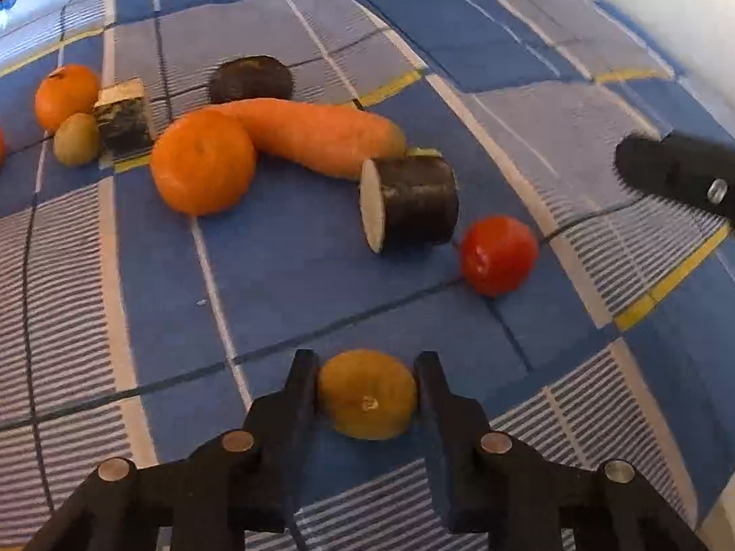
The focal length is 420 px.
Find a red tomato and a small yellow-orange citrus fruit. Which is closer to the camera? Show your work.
Red tomato: pixel (500, 255), depth ~ 13.7 cm
Small yellow-orange citrus fruit: pixel (366, 395), depth ~ 10.3 cm
Comparison: 10.3 < 13.7
Closer to the camera: small yellow-orange citrus fruit
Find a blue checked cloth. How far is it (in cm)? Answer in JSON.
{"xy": [301, 270], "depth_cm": 15.0}
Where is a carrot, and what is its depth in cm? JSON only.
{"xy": [314, 135], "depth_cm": 16.1}
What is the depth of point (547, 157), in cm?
20.2
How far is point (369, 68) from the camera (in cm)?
21.7
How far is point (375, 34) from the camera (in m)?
0.22
